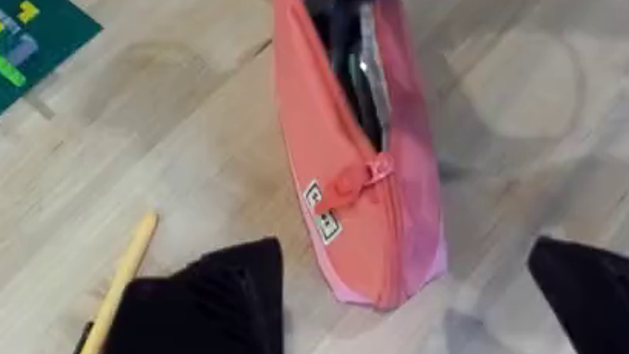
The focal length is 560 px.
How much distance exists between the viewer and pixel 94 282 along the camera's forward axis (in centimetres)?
36.1

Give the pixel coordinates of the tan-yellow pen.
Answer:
(108,317)

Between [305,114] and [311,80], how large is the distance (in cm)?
2.1

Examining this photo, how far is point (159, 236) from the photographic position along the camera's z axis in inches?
14.82

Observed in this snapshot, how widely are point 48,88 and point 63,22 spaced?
0.062 metres

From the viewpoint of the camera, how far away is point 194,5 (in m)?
0.464

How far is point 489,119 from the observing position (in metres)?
0.423

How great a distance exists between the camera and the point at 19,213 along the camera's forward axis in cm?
38.1

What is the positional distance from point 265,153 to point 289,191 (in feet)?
0.117

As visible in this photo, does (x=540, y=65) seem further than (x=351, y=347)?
Yes

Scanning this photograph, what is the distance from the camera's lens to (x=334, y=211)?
12.75 inches

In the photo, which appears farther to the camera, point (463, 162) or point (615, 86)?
point (615, 86)

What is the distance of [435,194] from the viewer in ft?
1.126

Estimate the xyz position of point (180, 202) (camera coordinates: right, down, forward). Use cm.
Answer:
(-9.4, 1.8, 38.8)

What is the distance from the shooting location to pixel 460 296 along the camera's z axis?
36.4cm

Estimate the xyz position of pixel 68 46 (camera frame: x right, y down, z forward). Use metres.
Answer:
(-0.195, -0.103, 0.441)

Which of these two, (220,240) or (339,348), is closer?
(339,348)

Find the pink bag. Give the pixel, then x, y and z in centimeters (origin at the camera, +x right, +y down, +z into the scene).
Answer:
(360, 162), at (2.4, -0.7, 29.8)

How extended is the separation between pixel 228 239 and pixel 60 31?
227 millimetres
